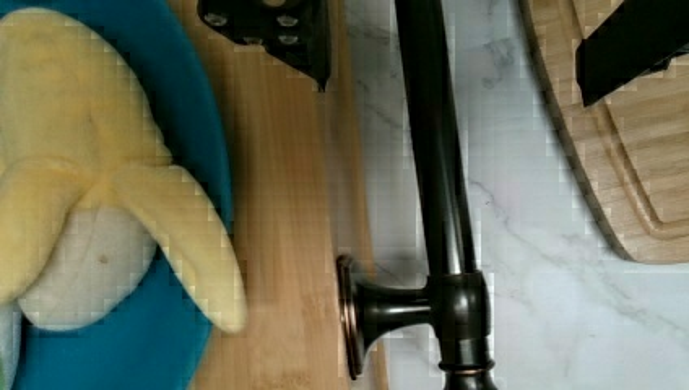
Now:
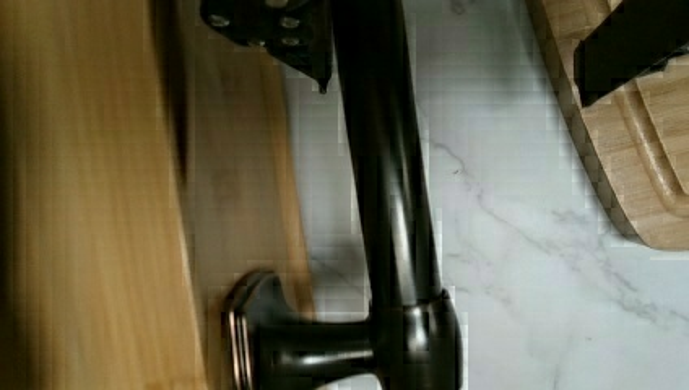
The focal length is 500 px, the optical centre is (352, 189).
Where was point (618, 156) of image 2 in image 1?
[609, 192]
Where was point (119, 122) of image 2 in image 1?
[296, 144]
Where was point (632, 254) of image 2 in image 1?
[625, 269]
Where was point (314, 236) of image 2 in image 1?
[378, 247]
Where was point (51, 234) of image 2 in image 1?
[253, 206]
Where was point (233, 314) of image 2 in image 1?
[343, 269]
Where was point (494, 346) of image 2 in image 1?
[517, 340]
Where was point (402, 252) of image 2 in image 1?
[450, 238]
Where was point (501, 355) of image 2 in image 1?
[522, 346]
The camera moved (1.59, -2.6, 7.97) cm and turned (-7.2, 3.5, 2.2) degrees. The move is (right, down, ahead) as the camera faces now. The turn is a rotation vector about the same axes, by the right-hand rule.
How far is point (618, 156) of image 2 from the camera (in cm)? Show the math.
In image 1: (609, 192)
Lens distortion: small
Corrected for the turn = (609, 192) rotated by (7.2, -3.5, -2.2) degrees = (572, 121)
Shift in x = 572 - 618 = -46 px
Pixels from centre = 572 - 352 = 220 px
Depth = (focal length · move right - pixels from centre · move ahead) / shift = (500 · 1.59 - 220 · 7.97) / (-46) = (795 - 1753.4) / (-46) = -958.4 / (-46) = 20.8 cm
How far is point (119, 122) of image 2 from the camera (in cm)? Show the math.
In image 1: (296, 144)
Lens distortion: small
Corrected for the turn = (296, 144) rotated by (7.2, -3.5, -2.2) degrees = (260, 82)
Shift in x = 260 - 119 = 141 px
Pixels from centre = 260 - 352 = -92 px
Depth = (focal length · move right - pixels from centre · move ahead) / shift = (500 · 1.59 - (-92) · 7.97) / 141 = (795 - (-733.24)) / 141 = 1528.24 / 141 = 10.8 cm
